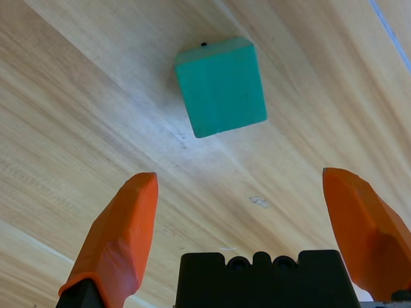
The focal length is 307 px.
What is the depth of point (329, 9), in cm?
17.9
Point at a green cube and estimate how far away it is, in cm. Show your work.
Location: (220, 87)
Edges: (182, 95), (260, 75)
Apparent span = √((260 - 182)² + (95 - 75)²) = 81 px
True span ≈ 4.0 cm
Depth = focal length × true span / apparent span = 307 × 4.0 / 81 = 15.2 cm
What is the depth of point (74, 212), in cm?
22.7
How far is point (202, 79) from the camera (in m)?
0.151
